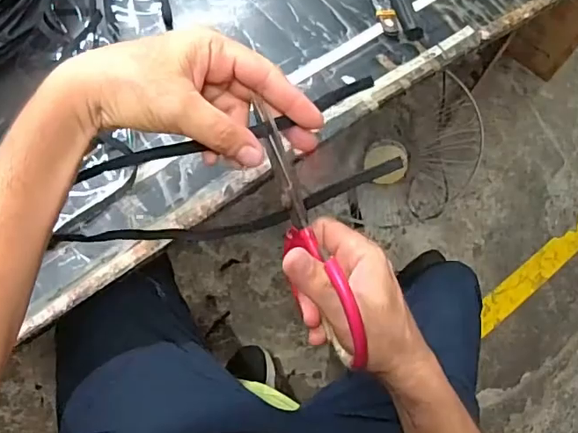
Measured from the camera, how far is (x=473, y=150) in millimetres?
1413

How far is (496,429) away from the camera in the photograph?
4.042 ft

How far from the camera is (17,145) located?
301 mm

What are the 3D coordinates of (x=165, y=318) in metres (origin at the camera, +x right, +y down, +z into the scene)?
(-0.138, 0.115, 0.588)

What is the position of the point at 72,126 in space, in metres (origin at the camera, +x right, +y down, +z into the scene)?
(-0.134, -0.060, 0.320)

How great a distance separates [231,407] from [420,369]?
25.4 cm

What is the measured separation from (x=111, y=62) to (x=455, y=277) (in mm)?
576

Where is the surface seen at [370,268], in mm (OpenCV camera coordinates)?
(58, 36, 382)

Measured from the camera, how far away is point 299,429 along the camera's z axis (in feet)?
1.759

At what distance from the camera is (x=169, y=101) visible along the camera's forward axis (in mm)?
321

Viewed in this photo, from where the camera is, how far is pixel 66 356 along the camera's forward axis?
0.548 metres

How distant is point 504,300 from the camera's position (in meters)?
1.330

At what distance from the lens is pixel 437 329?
2.151 feet

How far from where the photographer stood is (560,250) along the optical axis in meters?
1.406
